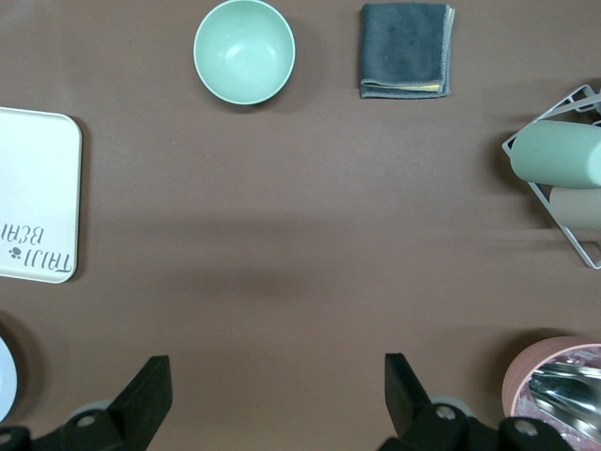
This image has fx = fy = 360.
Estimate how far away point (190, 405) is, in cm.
59.5
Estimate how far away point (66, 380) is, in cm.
60.8
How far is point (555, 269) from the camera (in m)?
0.53
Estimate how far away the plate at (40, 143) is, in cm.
57.1
